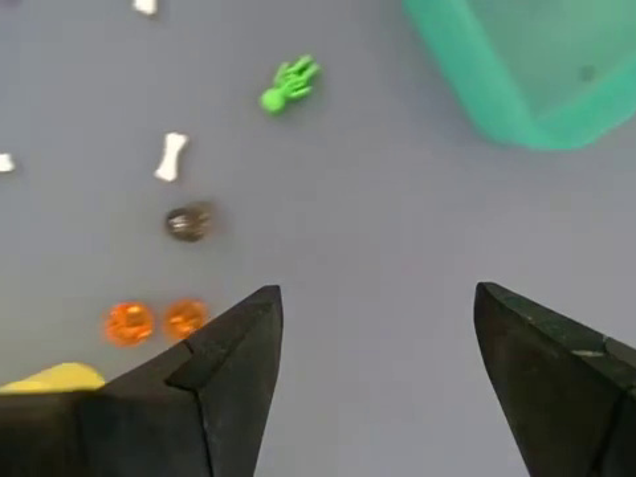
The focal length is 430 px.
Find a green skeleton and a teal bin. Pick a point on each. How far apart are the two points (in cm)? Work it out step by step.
Green skeleton: pixel (292, 88), depth: about 22.1 cm
Teal bin: pixel (554, 65), depth: about 23.8 cm
Offset across the image: about 14.6 cm
Depth offset = 23.8 - 22.1 = 1.7 cm
Distance = sqrt(offset across the image^2 + depth offset^2) = sqrt(14.6^2 + 1.7^2) = 14.7 cm
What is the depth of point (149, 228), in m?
0.23
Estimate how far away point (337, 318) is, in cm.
24.4
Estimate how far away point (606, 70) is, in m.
0.24
